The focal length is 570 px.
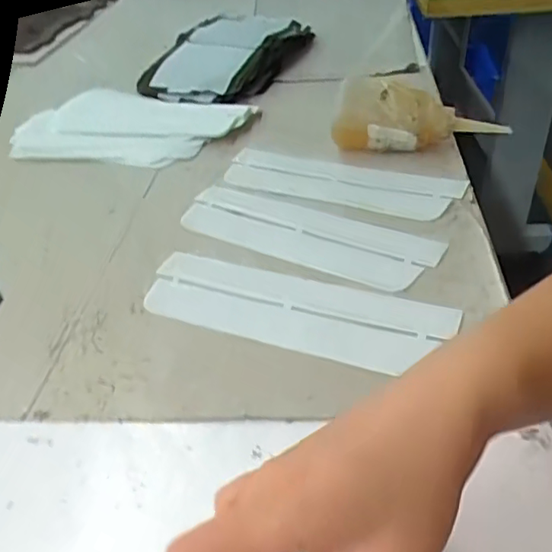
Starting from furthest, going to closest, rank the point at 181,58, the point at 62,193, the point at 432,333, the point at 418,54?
the point at 418,54 > the point at 181,58 > the point at 62,193 > the point at 432,333

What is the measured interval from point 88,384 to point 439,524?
0.838 feet

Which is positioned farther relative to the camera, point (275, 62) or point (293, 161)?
point (275, 62)

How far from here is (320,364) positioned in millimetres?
367

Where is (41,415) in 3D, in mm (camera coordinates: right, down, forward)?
(-146, 87, 356)

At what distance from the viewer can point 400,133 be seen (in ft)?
1.817

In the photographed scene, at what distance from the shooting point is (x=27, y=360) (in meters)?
0.390

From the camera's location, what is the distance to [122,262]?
1.544 ft

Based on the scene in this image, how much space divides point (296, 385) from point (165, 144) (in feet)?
1.187

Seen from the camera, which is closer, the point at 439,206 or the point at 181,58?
the point at 439,206

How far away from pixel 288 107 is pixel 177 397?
417 mm

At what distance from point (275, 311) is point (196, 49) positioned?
50.1cm

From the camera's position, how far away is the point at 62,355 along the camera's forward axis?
39.3 centimetres

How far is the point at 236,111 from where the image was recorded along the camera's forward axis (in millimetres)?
650

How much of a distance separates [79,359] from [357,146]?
1.119 feet

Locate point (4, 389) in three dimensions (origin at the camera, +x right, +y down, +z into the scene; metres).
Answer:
(-0.176, 0.074, 0.372)

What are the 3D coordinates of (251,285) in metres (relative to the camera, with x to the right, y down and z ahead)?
(-0.018, 0.007, 0.433)

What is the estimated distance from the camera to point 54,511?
12.06 inches

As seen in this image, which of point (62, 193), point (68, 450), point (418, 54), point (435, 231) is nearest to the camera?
point (68, 450)

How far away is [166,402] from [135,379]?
3.1cm

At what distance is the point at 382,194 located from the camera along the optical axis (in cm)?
51.1

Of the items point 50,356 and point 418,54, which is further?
point 418,54

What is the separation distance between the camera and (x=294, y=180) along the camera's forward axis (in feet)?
1.799
